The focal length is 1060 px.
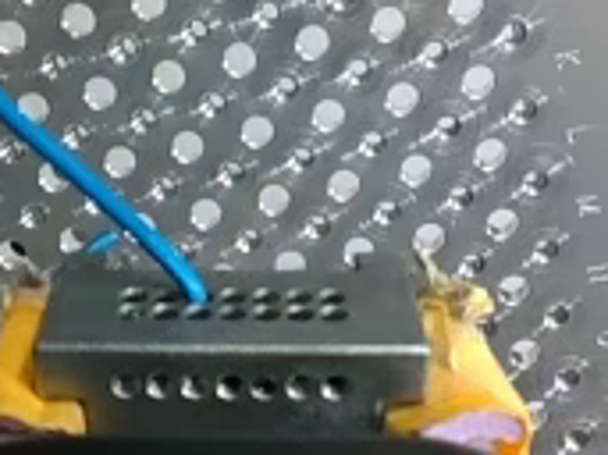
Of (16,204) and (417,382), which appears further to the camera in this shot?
(16,204)

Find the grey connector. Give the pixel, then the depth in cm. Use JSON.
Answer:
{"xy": [232, 328], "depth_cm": 11.7}

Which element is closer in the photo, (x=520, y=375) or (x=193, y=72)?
(x=193, y=72)

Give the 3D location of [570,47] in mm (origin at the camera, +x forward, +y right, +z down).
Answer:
(284, 69, -46)

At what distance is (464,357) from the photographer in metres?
0.124

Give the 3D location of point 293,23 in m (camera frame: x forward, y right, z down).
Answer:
(0.285, -0.003, -0.054)

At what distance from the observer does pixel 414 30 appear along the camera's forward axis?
284mm

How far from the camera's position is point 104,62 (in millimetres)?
291

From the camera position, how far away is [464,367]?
0.122 meters

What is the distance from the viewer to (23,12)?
0.943 ft

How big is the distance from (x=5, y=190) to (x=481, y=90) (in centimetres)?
13.7

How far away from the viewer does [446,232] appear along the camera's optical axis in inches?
11.90

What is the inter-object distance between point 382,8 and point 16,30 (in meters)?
0.100

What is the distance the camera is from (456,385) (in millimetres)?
119

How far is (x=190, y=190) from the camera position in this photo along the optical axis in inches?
11.89

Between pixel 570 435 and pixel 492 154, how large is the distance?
9.1 centimetres

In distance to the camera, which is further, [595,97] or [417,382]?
[595,97]
